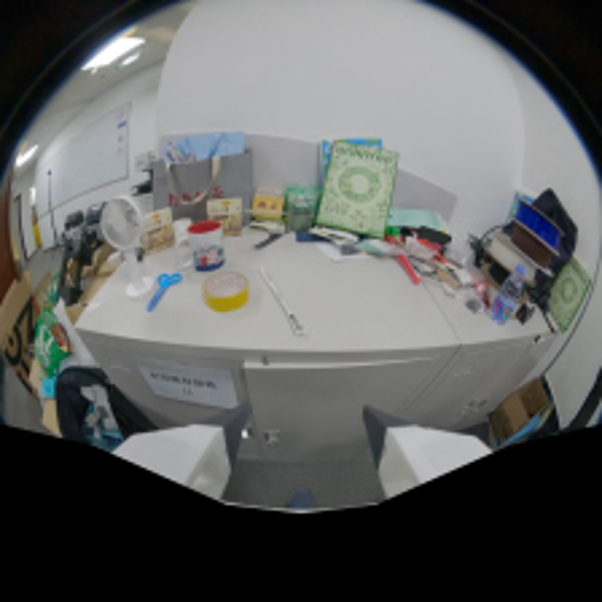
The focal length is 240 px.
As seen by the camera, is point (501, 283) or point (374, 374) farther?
point (501, 283)

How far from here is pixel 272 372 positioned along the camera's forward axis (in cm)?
36.6

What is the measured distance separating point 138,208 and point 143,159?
2.080 meters

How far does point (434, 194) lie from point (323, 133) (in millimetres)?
484

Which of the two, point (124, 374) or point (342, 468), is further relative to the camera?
point (342, 468)

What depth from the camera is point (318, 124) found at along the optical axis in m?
0.610

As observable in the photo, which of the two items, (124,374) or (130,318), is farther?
(124,374)

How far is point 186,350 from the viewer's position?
34.1 cm

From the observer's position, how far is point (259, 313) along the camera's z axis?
0.406m

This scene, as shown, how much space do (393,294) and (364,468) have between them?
0.912 metres

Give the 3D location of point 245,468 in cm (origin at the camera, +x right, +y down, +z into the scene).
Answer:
(-25.3, 76.4, 85.5)

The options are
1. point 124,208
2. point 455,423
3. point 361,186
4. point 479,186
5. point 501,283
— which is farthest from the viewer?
point 455,423

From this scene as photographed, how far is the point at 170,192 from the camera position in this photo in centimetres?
56.5

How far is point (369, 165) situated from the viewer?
0.600 metres

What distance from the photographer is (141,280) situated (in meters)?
0.412

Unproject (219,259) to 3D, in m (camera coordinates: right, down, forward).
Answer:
(-0.183, -0.097, 0.496)

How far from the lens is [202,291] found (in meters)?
0.412

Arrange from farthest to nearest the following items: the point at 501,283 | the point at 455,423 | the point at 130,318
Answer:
1. the point at 455,423
2. the point at 501,283
3. the point at 130,318

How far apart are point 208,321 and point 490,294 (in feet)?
2.235

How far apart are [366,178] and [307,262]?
12.98 inches

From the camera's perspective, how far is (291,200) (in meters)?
0.642

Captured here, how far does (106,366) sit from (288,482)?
88.3 centimetres

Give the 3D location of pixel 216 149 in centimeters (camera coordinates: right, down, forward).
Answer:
(-26.4, -47.9, 58.0)
